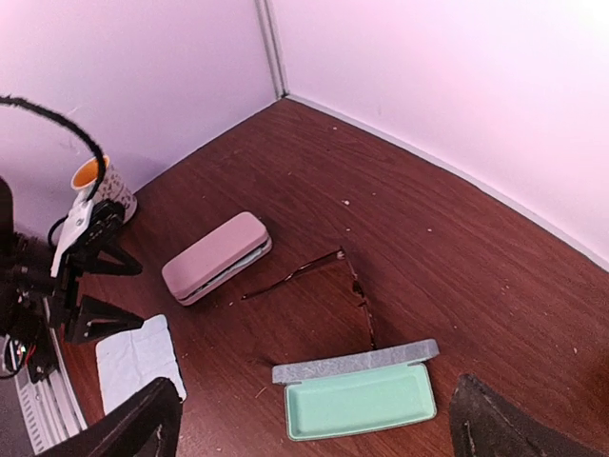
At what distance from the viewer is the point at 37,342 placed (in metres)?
0.389

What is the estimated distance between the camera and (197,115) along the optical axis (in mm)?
689

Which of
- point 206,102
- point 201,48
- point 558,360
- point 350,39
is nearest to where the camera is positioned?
point 558,360

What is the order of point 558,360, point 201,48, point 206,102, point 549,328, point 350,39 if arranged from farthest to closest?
point 206,102 > point 201,48 > point 350,39 > point 549,328 > point 558,360

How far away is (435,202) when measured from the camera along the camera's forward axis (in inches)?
19.37

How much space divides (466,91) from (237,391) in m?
0.537

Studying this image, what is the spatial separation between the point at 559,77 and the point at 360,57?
14.36 inches

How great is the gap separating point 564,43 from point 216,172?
620 millimetres

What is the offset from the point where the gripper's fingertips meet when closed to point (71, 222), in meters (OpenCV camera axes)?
(-0.220, -0.058, 0.149)

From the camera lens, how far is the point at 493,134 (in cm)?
44.6

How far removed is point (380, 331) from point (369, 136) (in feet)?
1.292

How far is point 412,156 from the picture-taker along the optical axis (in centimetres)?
56.7

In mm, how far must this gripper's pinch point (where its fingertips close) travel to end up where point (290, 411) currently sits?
274

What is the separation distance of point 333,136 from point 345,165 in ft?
0.312

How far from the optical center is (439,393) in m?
0.315

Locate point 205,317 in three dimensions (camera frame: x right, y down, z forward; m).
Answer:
(-0.143, 0.125, 0.416)

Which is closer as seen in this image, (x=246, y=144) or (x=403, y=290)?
(x=403, y=290)

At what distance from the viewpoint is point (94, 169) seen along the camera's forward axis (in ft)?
1.636

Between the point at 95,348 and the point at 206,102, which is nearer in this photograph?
the point at 95,348

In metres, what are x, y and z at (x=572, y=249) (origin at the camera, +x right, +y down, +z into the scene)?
(0.419, 0.037, 0.395)

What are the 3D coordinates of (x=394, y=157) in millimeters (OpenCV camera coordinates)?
(156, -126, 570)

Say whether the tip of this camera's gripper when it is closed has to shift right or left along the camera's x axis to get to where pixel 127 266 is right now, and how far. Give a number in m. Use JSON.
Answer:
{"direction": "left", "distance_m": 0.218}

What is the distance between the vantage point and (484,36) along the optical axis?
355 millimetres

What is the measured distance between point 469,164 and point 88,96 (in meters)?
0.725

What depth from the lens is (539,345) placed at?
0.321m

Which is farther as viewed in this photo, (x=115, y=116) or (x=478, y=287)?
(x=115, y=116)

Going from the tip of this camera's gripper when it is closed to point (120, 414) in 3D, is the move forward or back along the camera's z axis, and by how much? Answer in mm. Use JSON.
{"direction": "back", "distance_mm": 27}
